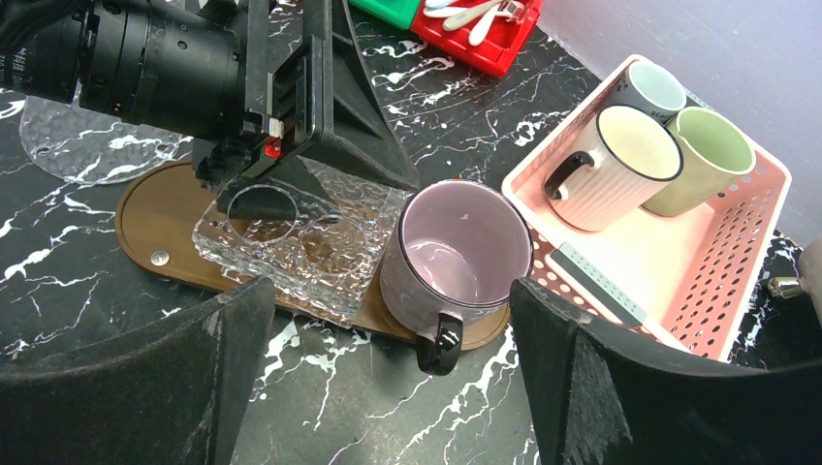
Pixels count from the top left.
Prompt: what's the forward distance to the cream mug at 620,164 from the fingertips along the tool axis
A rough figure will do. Say it as you would aloud.
Response: eighteen centimetres

Prompt: Find: distance between gripper tips and the lilac mug at 460,247. A rough figure will do. Say it as you would aloud.
Response: nineteen centimetres

Prompt: If the hand keeps moving straight where it points, how far until the fingertips are level with the pink basket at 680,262? A rough figure will do. Say it as you would aloud.
Response: eighteen centimetres

